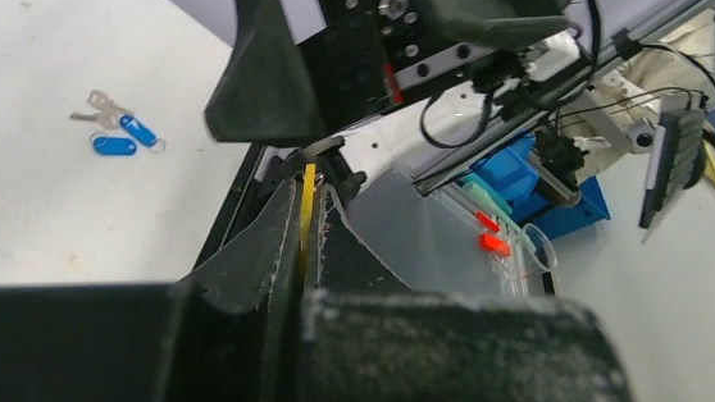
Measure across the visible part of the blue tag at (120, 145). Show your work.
Actual size ≈ 4.6 cm
Opposite edges: (92, 145), (136, 145)
Size in pixels = 136 - 92 = 44 px
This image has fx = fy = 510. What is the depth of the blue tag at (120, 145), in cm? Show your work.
Distance = focal length × actual size / size in pixels = 510 × 4.6 / 44 = 53.3 cm
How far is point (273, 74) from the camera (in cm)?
22.4
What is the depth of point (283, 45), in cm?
23.9
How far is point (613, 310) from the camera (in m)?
2.262
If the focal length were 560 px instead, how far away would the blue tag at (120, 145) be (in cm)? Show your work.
Distance = focal length × actual size / size in pixels = 560 × 4.6 / 44 = 58.5 cm
